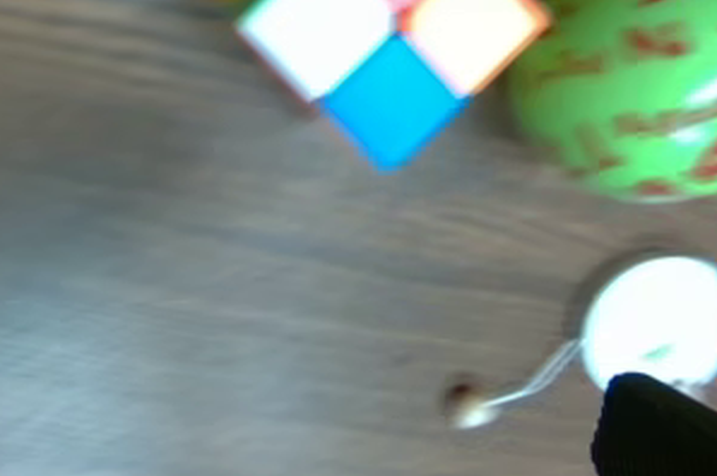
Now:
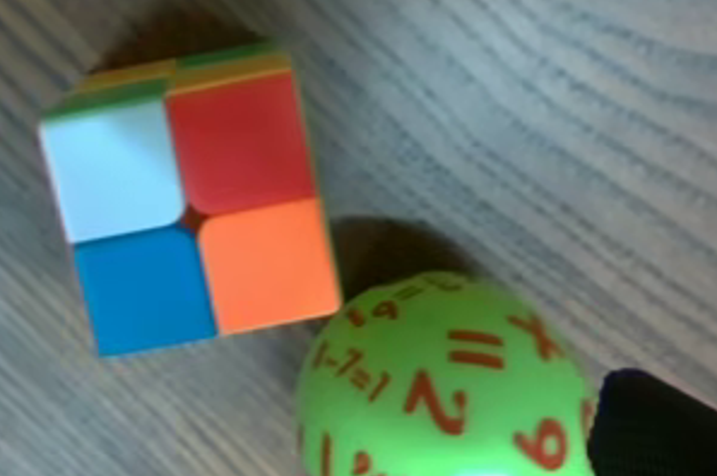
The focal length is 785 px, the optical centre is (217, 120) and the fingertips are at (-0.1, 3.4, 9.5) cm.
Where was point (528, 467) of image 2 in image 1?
out of view
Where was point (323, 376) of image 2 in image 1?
[549, 87]
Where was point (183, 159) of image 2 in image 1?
out of view
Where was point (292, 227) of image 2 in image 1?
out of view
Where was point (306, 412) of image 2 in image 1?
[550, 124]
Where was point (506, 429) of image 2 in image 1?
[713, 26]
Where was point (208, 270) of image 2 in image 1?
[430, 54]
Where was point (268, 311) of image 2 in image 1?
[491, 58]
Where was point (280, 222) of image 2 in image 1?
out of view
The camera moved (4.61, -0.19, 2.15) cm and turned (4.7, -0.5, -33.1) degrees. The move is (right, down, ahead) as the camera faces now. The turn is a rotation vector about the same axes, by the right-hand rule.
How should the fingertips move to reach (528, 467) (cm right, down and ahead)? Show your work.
Same point in image 1: out of view, so can't triangulate
Depth ≈ 14.5 cm
Right of the camera = (x - centre x) · depth / focal length = (528 - 217) · 14.5 / 785 = 5.7 cm
Down from the camera = (y - centre y) · depth / focal length = (467 - 120) · 14.5 / 785 = 6.4 cm
From the fingertips = (right, down, depth) - fingertips = (5.7, 6.4, 14.5) - (-0.1, 3.4, 9.5) = (5.8, 3.0, 5.0) cm
Between the fingers? no
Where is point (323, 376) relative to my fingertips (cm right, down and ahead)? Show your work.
Same point in image 1: (549, 87)
Lens distortion: small
Corrected for the turn = (549, 87) rotated by (-4.7, 0.5, 33.1) degrees = (505, 339)
Parallax in x = 505 - 323 = 182 px
Pixels from centre = 505 - 217 = 288 px
Depth = (focal length · move right - pixels from centre · move ahead) / parallax = (785 · 4.61 - 288 · 2.15) / 182 = (3618.85 - 619.2) / 182 = 2999.65 / 182 = 16.5 cm
Right of the camera = (x - centre x) · depth / focal length = (323 - 217) · 16.5 / 785 = 2.2 cm
Down from the camera = (y - centre y) · depth / focal length = (376 - 120) · 16.5 / 785 = 5.4 cm
From the fingertips = (right, down, depth) - fingertips = (2.2, 5.4, 16.5) - (-0.1, 3.4, 9.5) = (2.3, 2.0, 7.0) cm
Between the fingers? no
